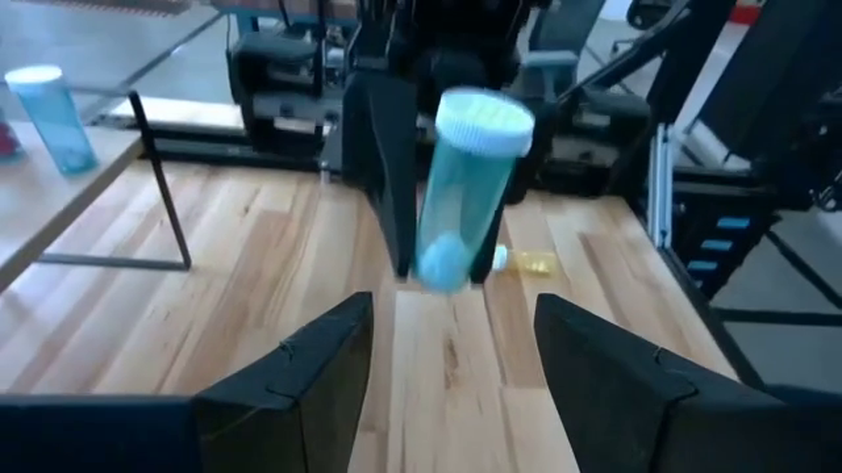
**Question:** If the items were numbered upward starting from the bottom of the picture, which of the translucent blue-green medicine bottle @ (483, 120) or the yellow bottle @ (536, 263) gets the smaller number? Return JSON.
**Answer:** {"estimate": "the yellow bottle"}

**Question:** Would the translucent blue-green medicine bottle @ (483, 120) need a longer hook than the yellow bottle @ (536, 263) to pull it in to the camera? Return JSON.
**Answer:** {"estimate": "no"}

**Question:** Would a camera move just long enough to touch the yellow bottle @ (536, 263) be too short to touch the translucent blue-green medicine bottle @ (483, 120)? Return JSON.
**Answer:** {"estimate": "no"}

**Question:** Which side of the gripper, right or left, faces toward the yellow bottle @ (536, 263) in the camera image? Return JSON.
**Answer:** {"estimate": "right"}

